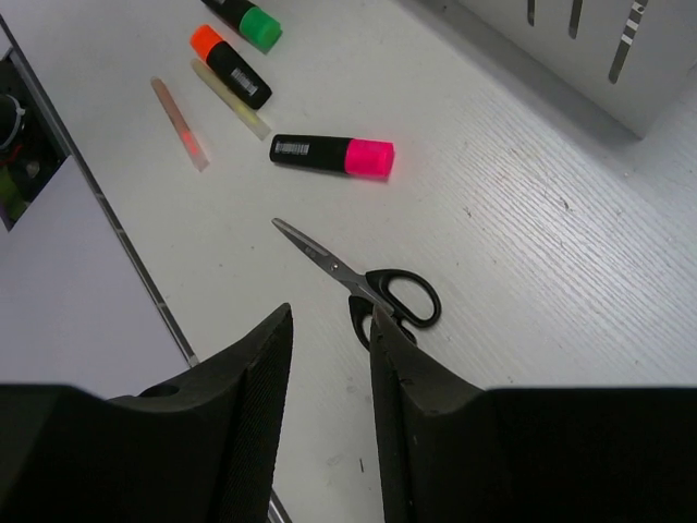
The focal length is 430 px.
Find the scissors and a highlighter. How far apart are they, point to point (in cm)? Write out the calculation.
Scissors: at (368, 288), depth ≈ 31.3 cm
Highlighter: at (223, 60), depth ≈ 38.0 cm
Gap in the image plane ≈ 23.8 cm
Depth gap = 38.0 − 31.3 = 6.7 cm
Total distance = √(gap in the image plane² + depth gap²) = √(23.8² + 6.7²) = 24.7 cm
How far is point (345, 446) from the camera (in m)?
0.310
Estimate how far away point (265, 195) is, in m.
0.363
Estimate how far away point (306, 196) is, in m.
0.348
